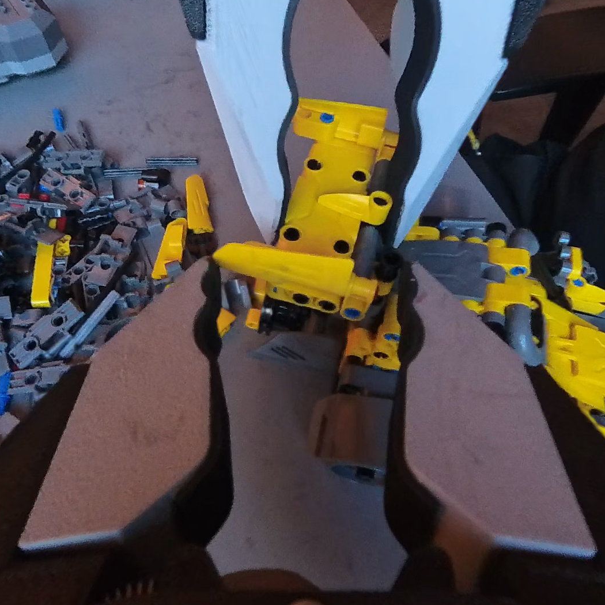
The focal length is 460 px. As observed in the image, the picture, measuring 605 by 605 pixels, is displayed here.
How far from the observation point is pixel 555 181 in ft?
1.197

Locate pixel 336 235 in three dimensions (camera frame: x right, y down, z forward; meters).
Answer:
(0.011, -0.020, 0.145)

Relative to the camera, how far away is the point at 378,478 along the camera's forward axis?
0.204m

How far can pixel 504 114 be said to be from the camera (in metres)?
1.390

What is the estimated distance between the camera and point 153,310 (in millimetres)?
108

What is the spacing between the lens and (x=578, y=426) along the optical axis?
0.078 meters

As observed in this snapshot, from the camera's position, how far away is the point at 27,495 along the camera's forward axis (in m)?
0.068

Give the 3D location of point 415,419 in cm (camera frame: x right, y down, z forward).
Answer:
(2.0, 2.0, 7.9)

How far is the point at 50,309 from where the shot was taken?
23.5 cm

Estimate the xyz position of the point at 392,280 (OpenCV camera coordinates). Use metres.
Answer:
(0.029, -0.007, 0.151)

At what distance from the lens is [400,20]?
0.155 m

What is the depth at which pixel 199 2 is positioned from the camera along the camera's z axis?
0.356ft
